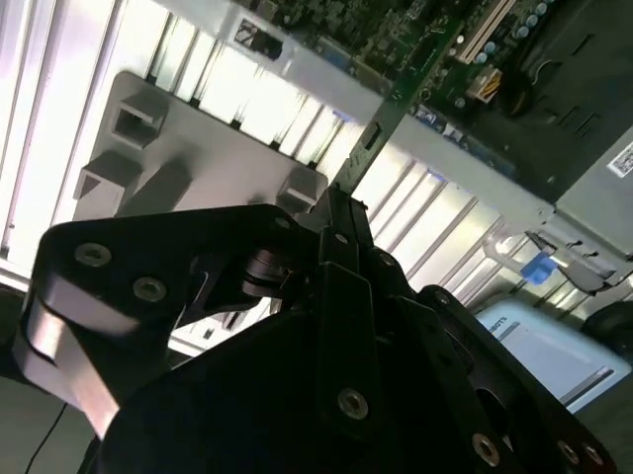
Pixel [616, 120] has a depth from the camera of 20 centimeters.
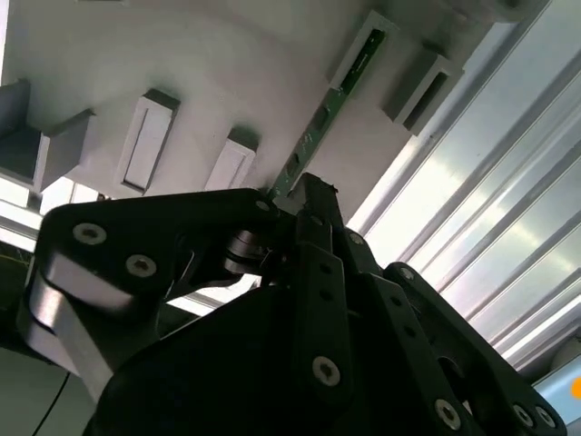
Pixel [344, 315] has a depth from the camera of 8 centimeters.
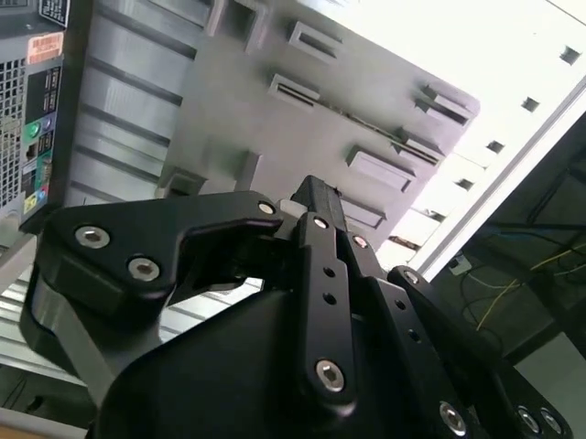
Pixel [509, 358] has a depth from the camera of 173 centimeters.
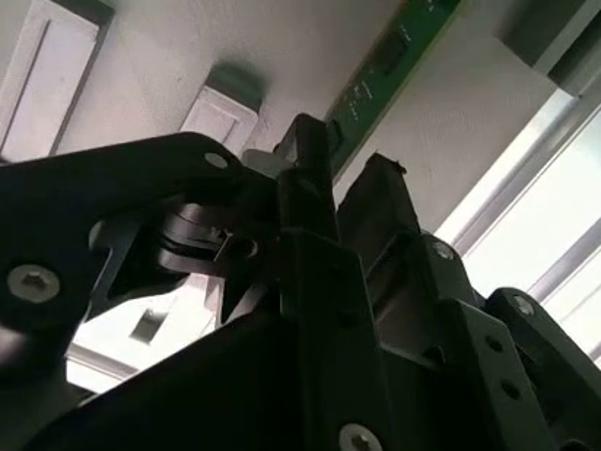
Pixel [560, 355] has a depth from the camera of 11 centimeters.
